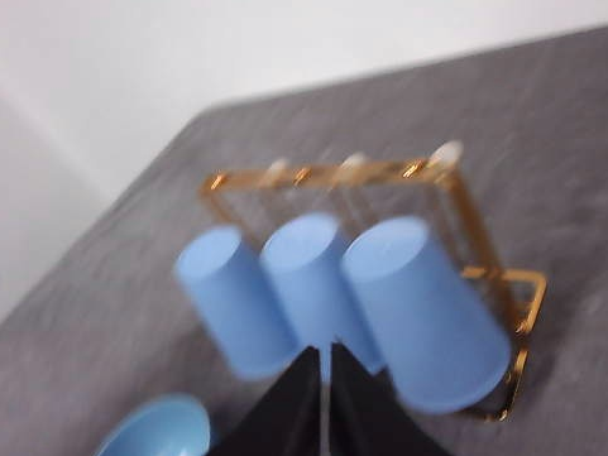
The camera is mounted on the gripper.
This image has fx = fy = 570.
Question: Give a pixel on any cups, and its distance along the optical axis in cm.
Answer: 426,312, 32.9 cm

Question: which is nearer, the spot at pixel 62,166 or the spot at pixel 401,168
Answer: The spot at pixel 401,168

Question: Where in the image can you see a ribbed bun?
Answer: I don't see any ribbed bun in this image.

Question: Is the spot at pixel 149,63 more distant from the camera than 50 cm? Yes or no?
Answer: Yes

